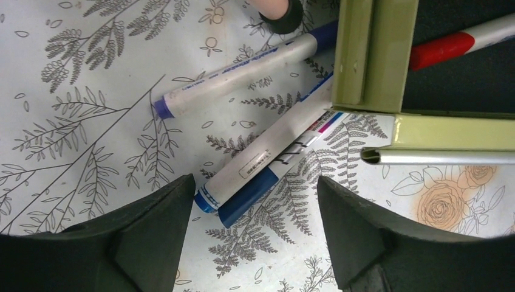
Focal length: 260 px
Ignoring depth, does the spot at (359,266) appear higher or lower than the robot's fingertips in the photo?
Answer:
lower
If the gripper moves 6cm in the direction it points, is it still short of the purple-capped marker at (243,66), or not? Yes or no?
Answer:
no
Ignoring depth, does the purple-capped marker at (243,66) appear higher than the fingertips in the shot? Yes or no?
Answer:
yes
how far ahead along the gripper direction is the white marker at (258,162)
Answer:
0.006m
